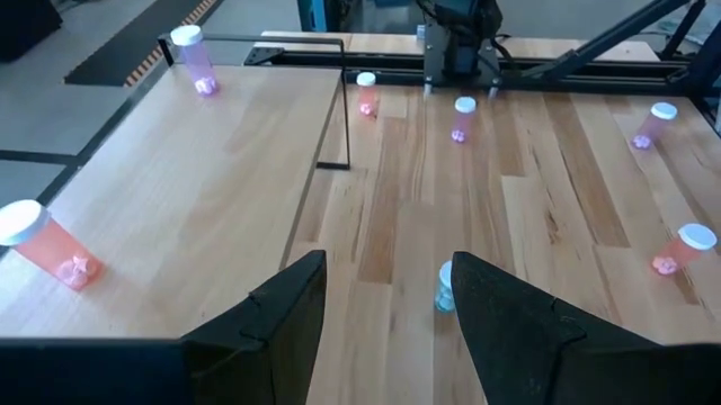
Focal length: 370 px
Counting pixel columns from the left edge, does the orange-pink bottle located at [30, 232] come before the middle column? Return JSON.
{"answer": "yes"}

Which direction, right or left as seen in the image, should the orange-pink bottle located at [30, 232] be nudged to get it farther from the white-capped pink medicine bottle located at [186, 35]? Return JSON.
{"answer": "left"}

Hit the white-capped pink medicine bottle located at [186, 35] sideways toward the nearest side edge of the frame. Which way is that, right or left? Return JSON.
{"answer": "left"}

